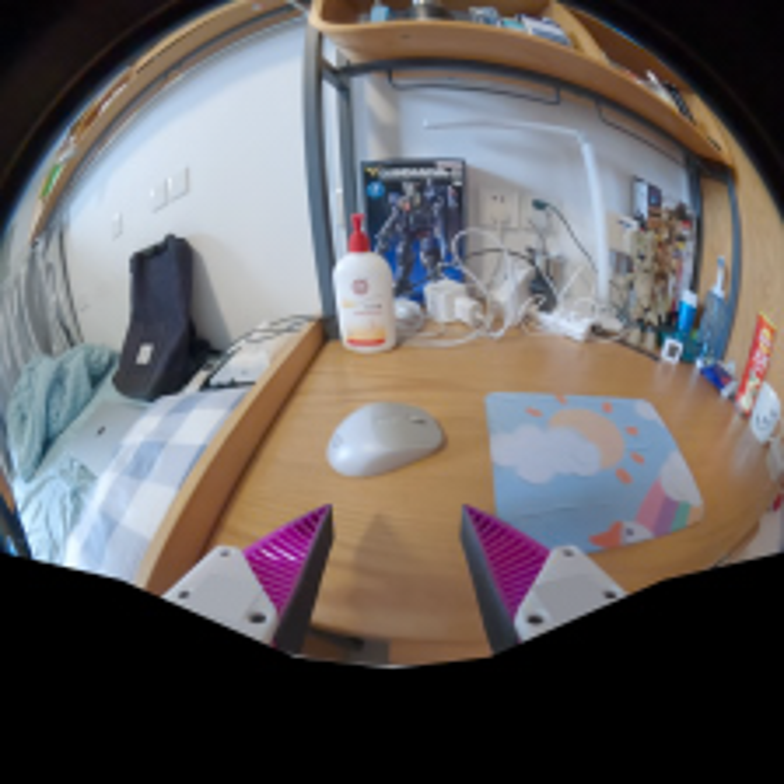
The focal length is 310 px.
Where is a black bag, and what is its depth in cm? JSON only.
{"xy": [162, 351], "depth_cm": 63.9}
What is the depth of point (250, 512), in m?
0.239
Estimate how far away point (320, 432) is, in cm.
32.5
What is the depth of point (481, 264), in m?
0.593
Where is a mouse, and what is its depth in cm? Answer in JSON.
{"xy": [372, 439], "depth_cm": 27.1}
